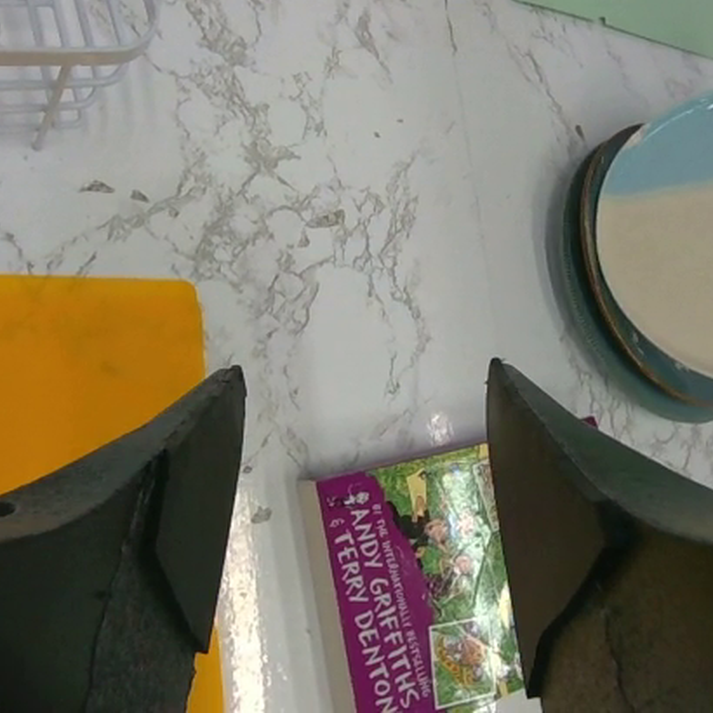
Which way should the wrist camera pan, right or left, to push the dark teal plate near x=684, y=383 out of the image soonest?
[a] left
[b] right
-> [a] left
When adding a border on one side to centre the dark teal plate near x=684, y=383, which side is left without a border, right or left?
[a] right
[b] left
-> [b] left
